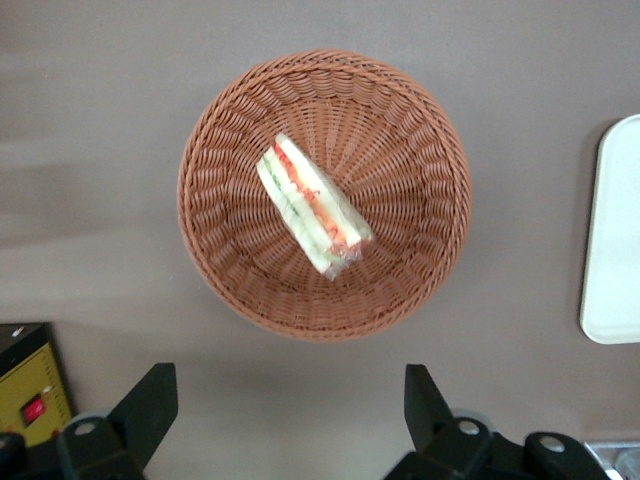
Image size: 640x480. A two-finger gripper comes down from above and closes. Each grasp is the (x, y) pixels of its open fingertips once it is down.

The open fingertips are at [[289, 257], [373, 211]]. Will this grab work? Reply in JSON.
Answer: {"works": true}

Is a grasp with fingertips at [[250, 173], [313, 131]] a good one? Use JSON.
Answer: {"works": false, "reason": "slips"}

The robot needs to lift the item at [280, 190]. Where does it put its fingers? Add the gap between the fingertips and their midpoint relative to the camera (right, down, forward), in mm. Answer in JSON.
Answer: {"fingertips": [[289, 250], [355, 197]], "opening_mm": 76, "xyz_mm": [-1, -18, 344]}

